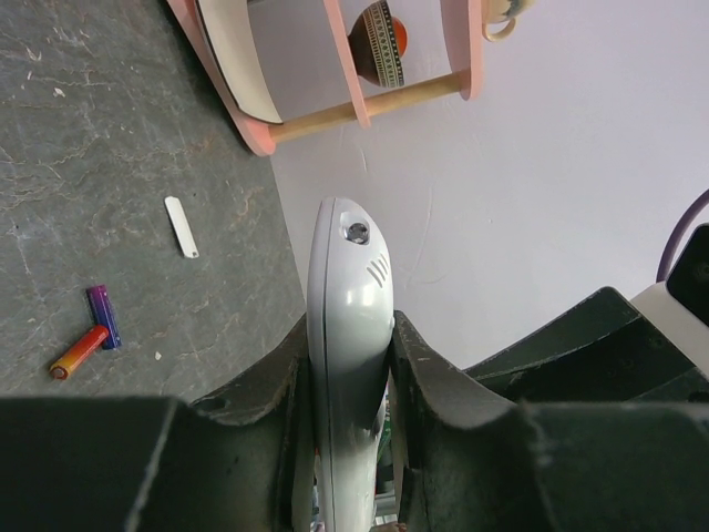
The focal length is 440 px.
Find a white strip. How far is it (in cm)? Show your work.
Pixel: (175, 211)
Opposite edges: (170, 196), (192, 257)
Size in pixels = √((192 - 170)² + (257 - 196)²) = 65 px
Actual size ≈ 6.2 cm
Distance from the camera = focal length · actual size / size in pixels = 440 · 6.2 / 65 = 42.0 cm
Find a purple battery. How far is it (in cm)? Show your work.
Pixel: (100, 302)
Opposite edges: (95, 286), (113, 349)
Size in pixels = √((113 - 95)² + (349 - 286)²) = 66 px
Actual size ≈ 4.3 cm
Distance from the camera = focal length · actual size / size in pixels = 440 · 4.3 / 66 = 28.7 cm
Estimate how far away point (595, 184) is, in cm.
77.3
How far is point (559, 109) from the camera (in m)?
0.77
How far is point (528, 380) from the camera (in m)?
0.18
